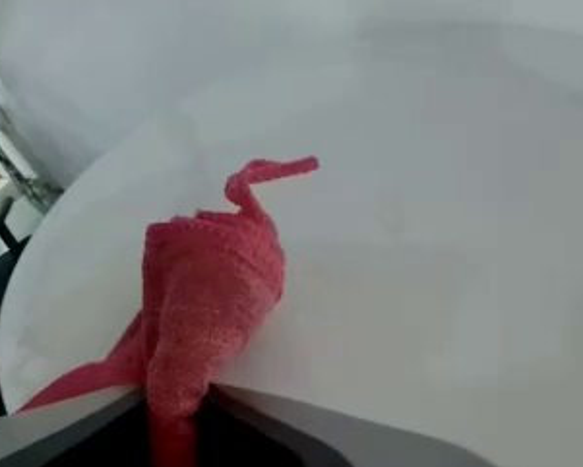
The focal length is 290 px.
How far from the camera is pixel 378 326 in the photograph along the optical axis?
0.13m

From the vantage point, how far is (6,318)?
0.15 metres

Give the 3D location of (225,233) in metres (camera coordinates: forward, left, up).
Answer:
(0.105, 0.024, 0.000)

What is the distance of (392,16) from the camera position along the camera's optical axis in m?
0.40

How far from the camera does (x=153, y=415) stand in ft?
0.26

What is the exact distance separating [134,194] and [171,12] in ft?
1.78

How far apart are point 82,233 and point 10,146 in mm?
3178

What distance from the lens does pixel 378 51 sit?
0.34 metres

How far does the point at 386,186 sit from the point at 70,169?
217.7 cm

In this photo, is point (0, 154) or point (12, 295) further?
point (0, 154)

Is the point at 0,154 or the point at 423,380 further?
the point at 0,154

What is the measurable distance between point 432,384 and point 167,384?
0.319 feet

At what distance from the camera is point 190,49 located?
0.58 m

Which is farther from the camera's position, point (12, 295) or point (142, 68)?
point (142, 68)

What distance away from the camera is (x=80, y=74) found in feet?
2.62

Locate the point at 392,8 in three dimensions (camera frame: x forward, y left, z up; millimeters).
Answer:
(391, -171, 323)

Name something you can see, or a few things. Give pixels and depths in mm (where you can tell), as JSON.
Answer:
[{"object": "cloth", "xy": [212, 293], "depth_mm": 98}, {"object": "tabletop", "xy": [496, 241]}]

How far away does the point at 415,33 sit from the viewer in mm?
378
